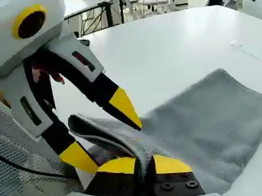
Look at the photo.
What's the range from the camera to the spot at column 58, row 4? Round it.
9cm
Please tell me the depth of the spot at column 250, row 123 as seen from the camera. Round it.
22cm
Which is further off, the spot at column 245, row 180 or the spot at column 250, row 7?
the spot at column 250, row 7
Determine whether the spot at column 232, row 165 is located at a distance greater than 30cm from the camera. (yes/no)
no
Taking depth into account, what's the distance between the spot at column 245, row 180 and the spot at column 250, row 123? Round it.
10cm
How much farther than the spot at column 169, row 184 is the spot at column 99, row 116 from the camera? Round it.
24cm
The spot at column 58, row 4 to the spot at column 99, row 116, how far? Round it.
24cm
